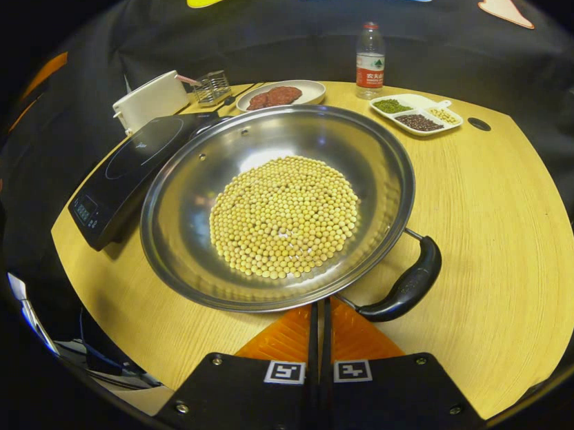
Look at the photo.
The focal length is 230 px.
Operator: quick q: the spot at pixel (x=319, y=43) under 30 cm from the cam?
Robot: no
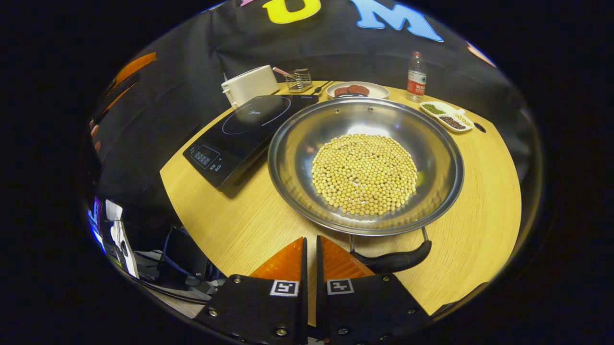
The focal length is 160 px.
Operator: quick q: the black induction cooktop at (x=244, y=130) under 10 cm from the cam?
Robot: no
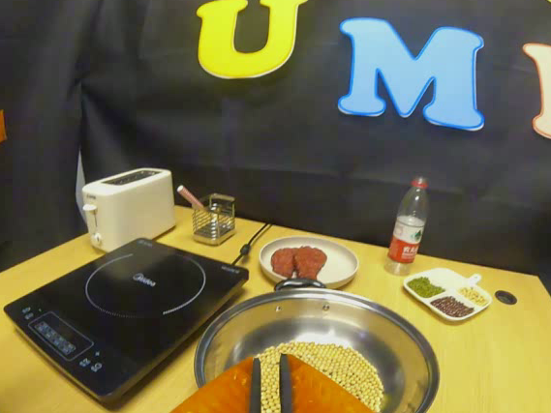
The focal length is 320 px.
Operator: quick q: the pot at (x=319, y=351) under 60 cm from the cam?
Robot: yes
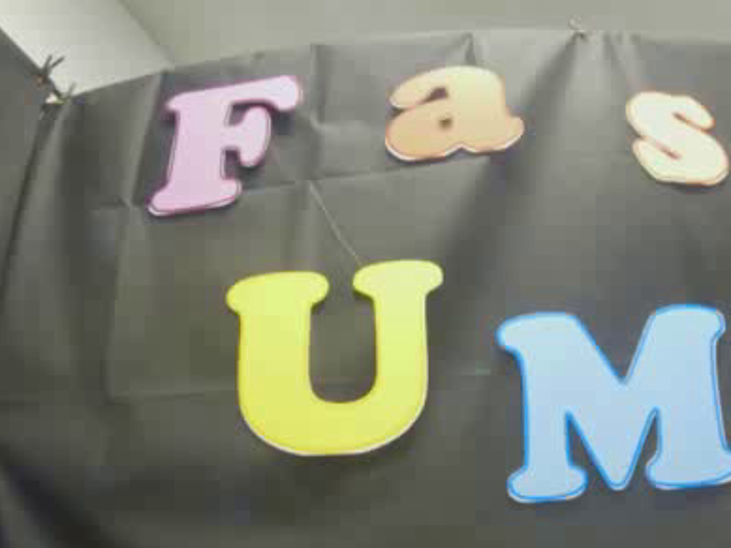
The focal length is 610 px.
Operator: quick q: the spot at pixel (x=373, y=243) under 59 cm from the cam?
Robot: no
